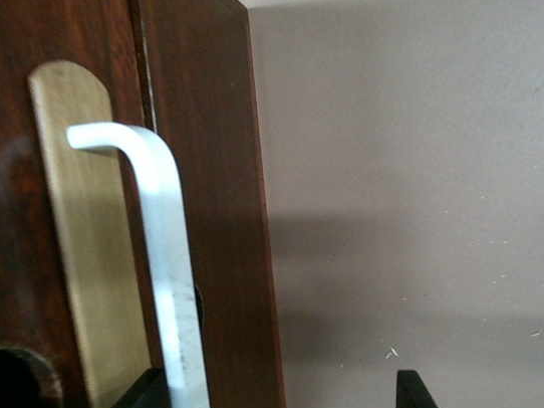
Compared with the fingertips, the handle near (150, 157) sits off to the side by 3.7 centimetres to the left.
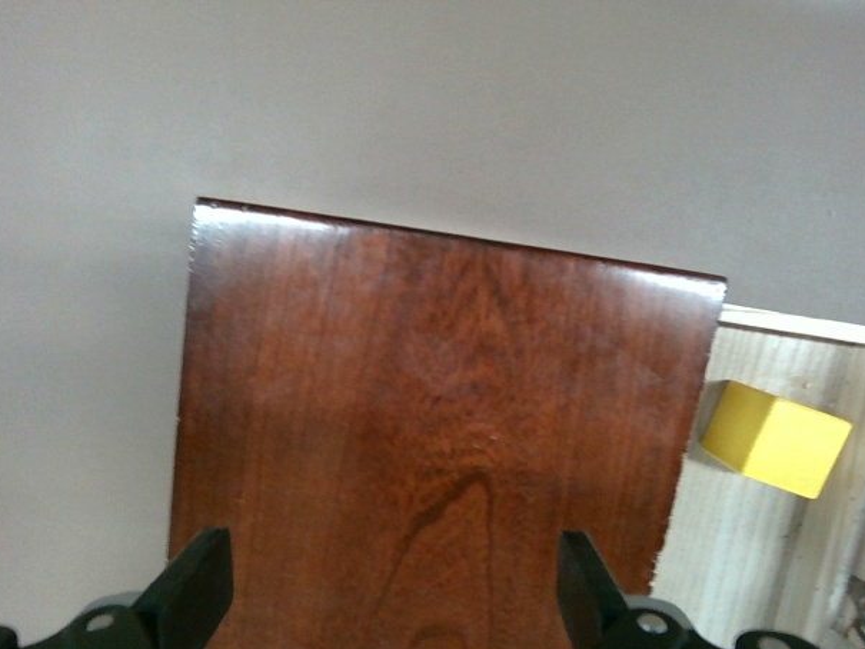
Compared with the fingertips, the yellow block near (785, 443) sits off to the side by 21.2 centimetres to the right.
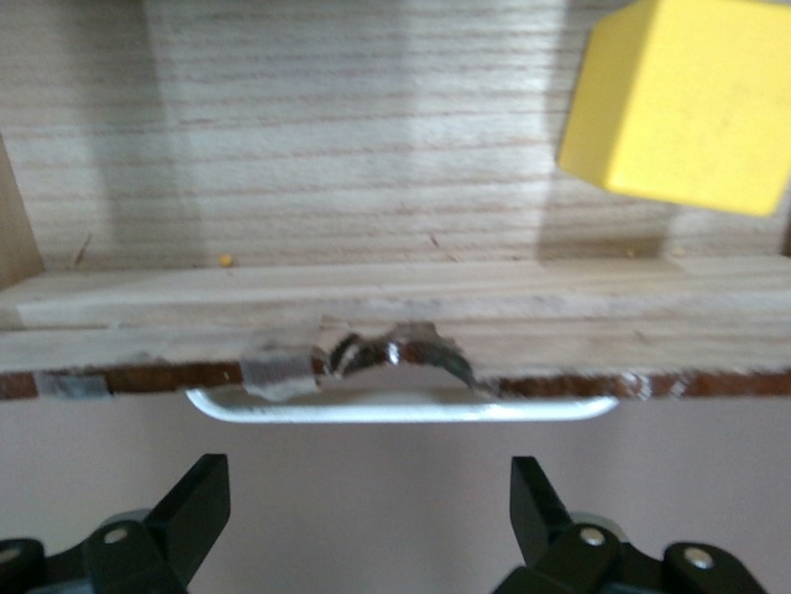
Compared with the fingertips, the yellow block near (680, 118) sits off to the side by 8.2 centimetres to the right.
